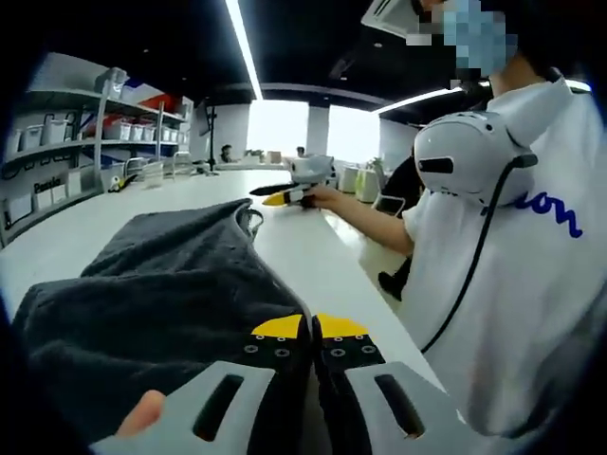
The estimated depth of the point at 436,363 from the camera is 12.8 cm.
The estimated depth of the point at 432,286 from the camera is 18.7 cm.
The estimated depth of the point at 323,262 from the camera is 25.8 cm.
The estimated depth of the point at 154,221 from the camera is 32.3 cm.
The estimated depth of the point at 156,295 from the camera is 14.2 cm.
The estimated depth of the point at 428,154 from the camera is 16.1 cm.
